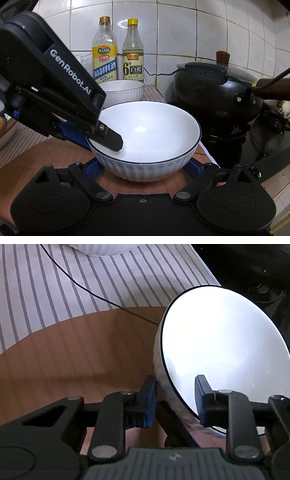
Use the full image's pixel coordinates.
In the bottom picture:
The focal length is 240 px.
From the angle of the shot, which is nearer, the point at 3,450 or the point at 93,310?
the point at 3,450

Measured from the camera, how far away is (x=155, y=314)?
0.761ft

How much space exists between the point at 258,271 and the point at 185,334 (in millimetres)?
185

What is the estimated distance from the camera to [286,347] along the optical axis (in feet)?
0.581

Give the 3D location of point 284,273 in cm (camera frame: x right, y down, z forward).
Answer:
(18.5, -11.4, 27.0)

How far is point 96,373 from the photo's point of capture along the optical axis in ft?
0.630

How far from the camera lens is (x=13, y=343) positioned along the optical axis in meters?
0.178

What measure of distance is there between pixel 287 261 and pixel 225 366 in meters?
0.177

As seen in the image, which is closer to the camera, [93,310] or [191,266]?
[93,310]

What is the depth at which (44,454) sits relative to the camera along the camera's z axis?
6.3 cm

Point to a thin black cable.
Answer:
[68, 276]

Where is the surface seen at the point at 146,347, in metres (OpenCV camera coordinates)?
(0.001, -0.012, 0.215)

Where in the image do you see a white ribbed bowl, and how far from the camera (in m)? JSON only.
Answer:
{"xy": [229, 344], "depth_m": 0.199}

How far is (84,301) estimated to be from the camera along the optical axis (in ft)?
0.700

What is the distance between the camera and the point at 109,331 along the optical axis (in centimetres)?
21.0

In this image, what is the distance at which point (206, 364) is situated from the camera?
0.196m

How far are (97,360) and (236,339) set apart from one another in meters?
0.117

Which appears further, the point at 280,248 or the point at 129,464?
the point at 280,248

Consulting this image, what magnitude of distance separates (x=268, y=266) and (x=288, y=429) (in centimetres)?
27.5
